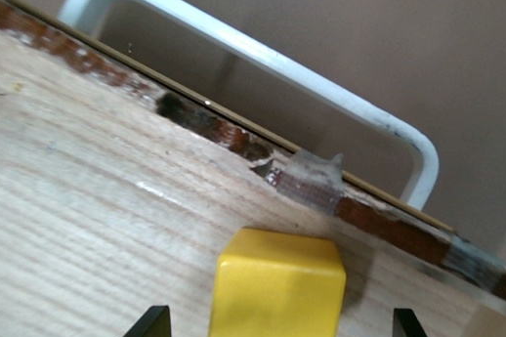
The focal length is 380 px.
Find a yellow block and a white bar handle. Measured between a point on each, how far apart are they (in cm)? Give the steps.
Yellow block: at (278, 281), depth ≈ 14.6 cm
White bar handle: at (89, 0), depth ≈ 15.0 cm
Offset across the image ≈ 13.5 cm
Depth offset = 15.0 − 14.6 = 0.4 cm
Total distance = √(offset across the image² + depth offset²) = √(13.5² + 0.4²) = 13.5 cm
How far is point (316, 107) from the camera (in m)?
0.30
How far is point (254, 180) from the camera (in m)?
0.13
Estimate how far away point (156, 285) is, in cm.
19.2
